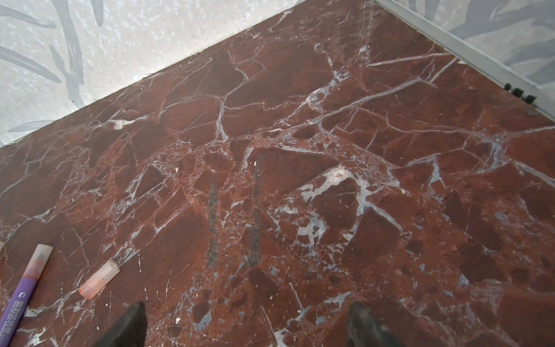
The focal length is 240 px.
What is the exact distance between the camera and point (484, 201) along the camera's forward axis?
212 mm

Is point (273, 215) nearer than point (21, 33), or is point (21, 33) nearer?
point (273, 215)

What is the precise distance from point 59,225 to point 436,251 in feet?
1.341

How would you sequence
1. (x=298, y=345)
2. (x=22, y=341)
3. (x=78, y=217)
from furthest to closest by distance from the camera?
(x=78, y=217) > (x=22, y=341) > (x=298, y=345)

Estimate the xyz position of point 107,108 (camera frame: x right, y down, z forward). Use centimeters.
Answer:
(-30.6, -10.9, 39.4)

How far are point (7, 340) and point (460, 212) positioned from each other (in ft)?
1.418

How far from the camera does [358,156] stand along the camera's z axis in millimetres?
252

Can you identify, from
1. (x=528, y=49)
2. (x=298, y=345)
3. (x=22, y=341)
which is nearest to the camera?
(x=298, y=345)

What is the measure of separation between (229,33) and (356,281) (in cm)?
45.5

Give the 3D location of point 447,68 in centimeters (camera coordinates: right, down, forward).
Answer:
(17.9, -10.6, 29.0)

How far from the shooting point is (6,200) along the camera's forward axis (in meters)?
0.323

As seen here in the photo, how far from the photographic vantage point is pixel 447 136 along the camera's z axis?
0.247 m

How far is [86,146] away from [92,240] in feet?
0.574

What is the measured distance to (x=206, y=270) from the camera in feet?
0.711

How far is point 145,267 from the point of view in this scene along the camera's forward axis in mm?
228

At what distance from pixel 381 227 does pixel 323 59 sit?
22.9cm

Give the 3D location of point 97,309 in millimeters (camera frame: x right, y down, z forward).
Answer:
(-177, 125, 213)

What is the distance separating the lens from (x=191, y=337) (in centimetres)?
18.9

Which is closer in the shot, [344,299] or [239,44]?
[344,299]

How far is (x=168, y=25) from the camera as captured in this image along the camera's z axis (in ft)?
1.368

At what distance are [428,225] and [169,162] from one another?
0.278 metres

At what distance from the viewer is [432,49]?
0.310 metres

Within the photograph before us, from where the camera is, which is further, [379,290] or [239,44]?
[239,44]
